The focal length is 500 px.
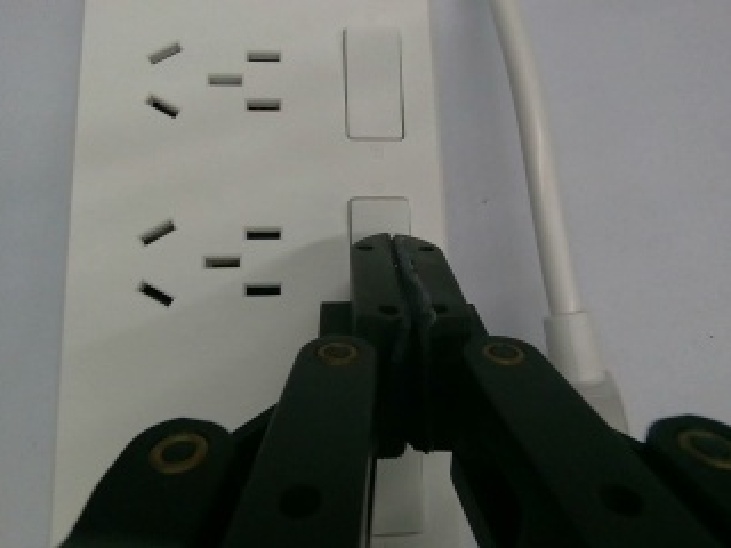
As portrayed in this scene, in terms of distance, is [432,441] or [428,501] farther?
[428,501]

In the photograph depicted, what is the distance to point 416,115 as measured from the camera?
0.121 metres

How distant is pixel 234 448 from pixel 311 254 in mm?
58

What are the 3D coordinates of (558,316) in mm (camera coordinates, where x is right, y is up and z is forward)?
(45, -10, 115)

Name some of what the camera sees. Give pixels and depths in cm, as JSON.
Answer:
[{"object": "white power strip", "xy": [119, 332], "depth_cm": 10.6}]

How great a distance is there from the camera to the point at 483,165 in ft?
0.483

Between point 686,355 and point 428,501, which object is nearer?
point 428,501

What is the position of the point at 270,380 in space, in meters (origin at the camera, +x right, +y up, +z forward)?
(-0.021, -0.023, 0.107)

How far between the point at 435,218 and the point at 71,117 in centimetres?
10.6

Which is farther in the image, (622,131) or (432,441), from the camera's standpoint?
(622,131)

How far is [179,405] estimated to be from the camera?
0.104 m

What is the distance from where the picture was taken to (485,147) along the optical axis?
0.487ft

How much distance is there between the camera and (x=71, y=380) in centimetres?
10.3

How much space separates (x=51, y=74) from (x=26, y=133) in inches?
0.74

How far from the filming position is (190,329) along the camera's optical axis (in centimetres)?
10.7

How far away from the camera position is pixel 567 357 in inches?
4.47

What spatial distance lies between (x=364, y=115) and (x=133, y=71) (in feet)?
0.182

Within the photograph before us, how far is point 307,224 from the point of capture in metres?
0.114
